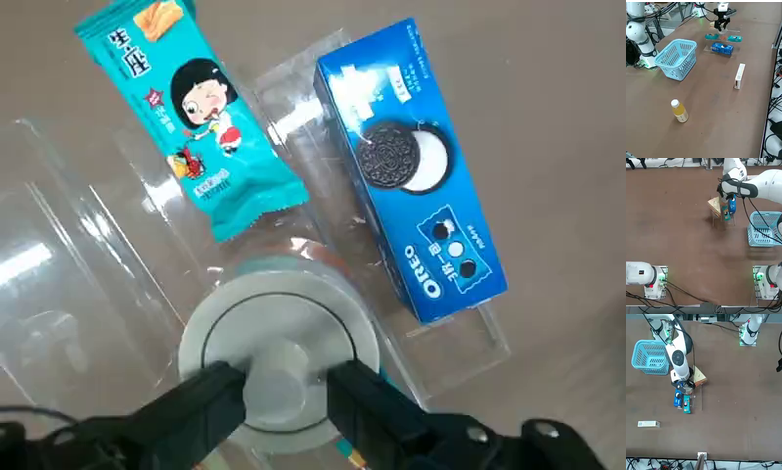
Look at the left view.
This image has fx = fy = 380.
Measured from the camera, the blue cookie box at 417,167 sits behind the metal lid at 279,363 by eighty-eight millimetres.
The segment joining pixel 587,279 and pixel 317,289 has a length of three hundred four millimetres.
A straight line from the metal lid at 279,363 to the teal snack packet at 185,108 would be one hundred twenty-one millimetres long.
